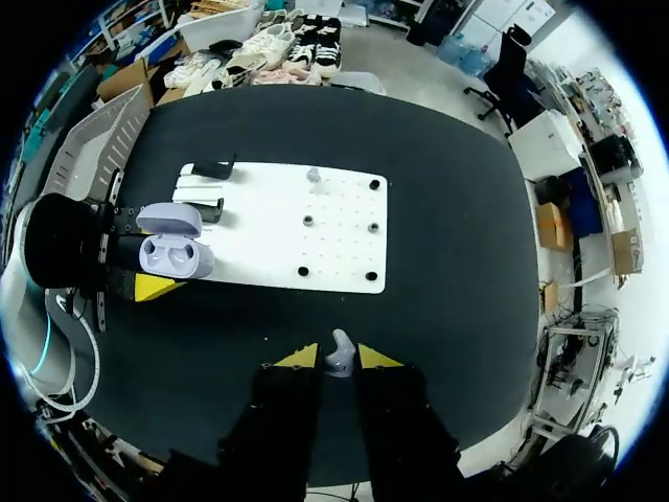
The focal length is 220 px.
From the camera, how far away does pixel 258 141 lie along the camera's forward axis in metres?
0.273

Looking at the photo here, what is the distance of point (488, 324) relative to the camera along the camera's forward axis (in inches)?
11.76

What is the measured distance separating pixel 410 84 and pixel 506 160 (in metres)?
1.593

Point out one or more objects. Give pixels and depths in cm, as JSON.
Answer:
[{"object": "earbud case", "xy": [176, 252], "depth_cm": 10.3}]

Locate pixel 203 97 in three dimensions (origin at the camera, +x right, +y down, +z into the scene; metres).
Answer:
(-0.256, -0.311, 0.268)

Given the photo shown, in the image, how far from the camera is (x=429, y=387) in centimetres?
27.2

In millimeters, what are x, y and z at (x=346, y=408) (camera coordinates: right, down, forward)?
(10, 198, 252)

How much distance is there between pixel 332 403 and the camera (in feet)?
0.822

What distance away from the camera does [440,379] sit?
0.276 meters

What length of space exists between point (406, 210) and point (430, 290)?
0.116 m

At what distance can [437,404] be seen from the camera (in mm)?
272

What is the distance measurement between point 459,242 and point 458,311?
0.105 metres

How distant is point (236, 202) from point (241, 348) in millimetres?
183

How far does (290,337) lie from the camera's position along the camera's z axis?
25.0 cm

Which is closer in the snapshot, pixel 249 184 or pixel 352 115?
pixel 249 184

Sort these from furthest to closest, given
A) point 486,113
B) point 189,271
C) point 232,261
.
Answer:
1. point 486,113
2. point 232,261
3. point 189,271

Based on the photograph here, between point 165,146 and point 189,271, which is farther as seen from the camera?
point 165,146

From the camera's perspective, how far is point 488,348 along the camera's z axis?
0.972ft
